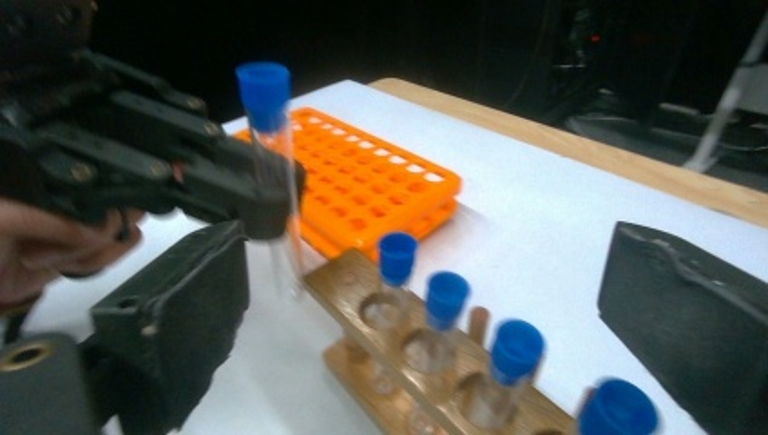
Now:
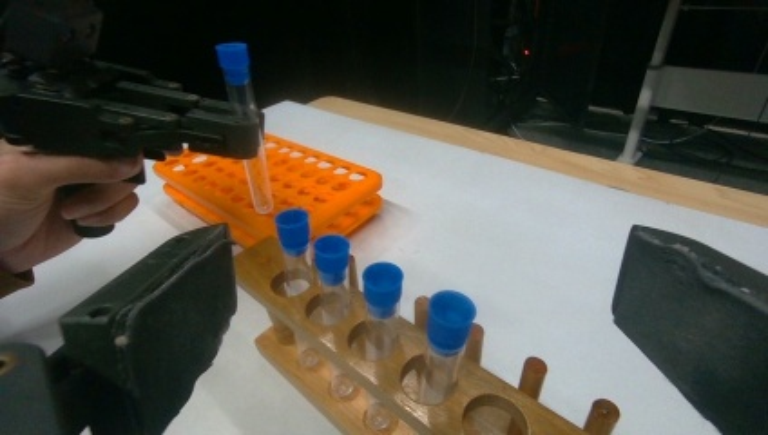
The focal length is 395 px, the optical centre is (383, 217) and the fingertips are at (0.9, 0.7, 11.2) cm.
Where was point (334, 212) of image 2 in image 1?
[411, 217]
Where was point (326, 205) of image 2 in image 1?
[403, 208]
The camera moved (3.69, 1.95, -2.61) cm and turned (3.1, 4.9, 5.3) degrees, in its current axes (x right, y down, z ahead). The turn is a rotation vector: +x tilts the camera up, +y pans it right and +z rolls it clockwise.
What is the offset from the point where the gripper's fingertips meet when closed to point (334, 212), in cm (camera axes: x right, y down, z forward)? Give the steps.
In image 1: (411, 217)
Lens distortion: small
With the camera's turn undone = (411, 217) rotated by (-3.1, -4.9, -5.3) degrees = (378, 237)
Disparity in x = 378 − 334 = 44 px
Pixels from centre = 378 − 383 = -5 px
Depth = (focal length × move right − pixels from centre × move ahead) / disparity = (395 × 3.69 − (-5) × (-2.61)) / 44 = (1457.55 − 13.05) / 44 = 1444.5 / 44 = 32.8 cm
Right of the camera = (x − centre x) × depth / focal length = (334 − 383) × 32.8 / 395 = -4.1 cm
Down from the camera = (y − centre y) × depth / focal length = (212 − 217) × 32.8 / 395 = -0.4 cm
From the fingertips = (right, down, depth) − fingertips = (-4.1, -0.4, 32.8) − (0.9, 0.7, 11.2) = (-5.0, -1.1, 21.6) cm
Between the fingers? no
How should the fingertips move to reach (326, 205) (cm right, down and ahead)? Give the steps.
In image 1: (403, 208)
Lens distortion: small
With the camera's turn undone = (403, 208) rotated by (-3.1, -4.9, -5.3) degrees = (369, 229)
Disparity in x = 369 − 326 = 43 px
Pixels from centre = 369 − 383 = -14 px
Depth = (focal length × move right − pixels from centre × move ahead) / disparity = (395 × 3.69 − (-14) × (-2.61)) / 43 = (1457.55 − 36.54) / 43 = 1421.01 / 43 = 33.0 cm
Right of the camera = (x − centre x) × depth / focal length = (326 − 383) × 33.0 / 395 = -4.8 cm
Down from the camera = (y − centre y) × depth / focal length = (205 − 217) × 33.0 / 395 = -1.0 cm
From the fingertips = (right, down, depth) − fingertips = (-4.8, -1.0, 33.0) − (0.9, 0.7, 11.2) = (-5.7, -1.7, 21.8) cm
Between the fingers? no
